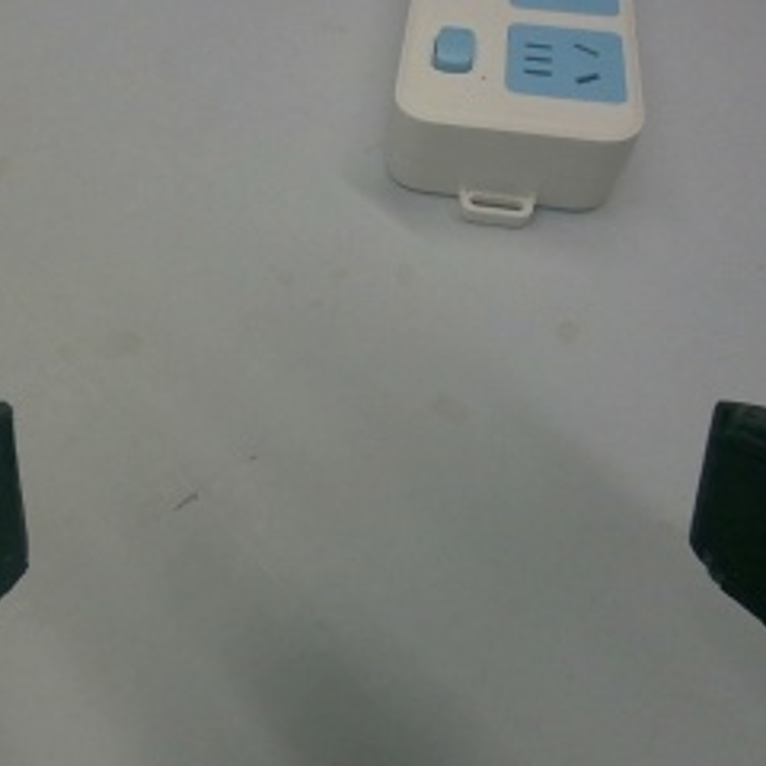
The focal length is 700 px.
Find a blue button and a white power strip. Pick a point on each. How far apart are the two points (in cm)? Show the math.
Blue button: at (454, 46), depth ≈ 20.7 cm
White power strip: at (518, 103), depth ≈ 19.5 cm
Difference across the image ≈ 2.7 cm
Depth difference = 20.7 − 19.5 = 1.2 cm
Total distance = √(difference across the image² + depth difference²) = √(2.7² + 1.2²) = 3.0 cm
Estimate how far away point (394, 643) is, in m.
0.148
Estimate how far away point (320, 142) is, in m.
0.230
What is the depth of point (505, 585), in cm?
15.4
